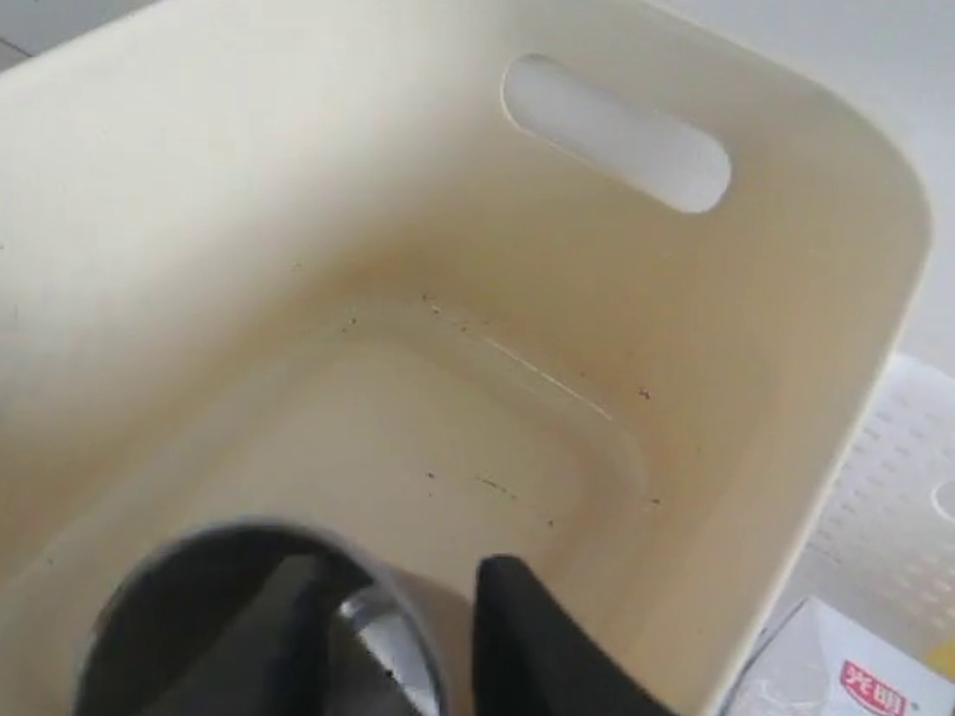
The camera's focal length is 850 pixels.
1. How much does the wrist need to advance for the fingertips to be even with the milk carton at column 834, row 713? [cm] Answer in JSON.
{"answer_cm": 7.0}
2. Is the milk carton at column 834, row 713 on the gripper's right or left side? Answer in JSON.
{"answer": "right"}
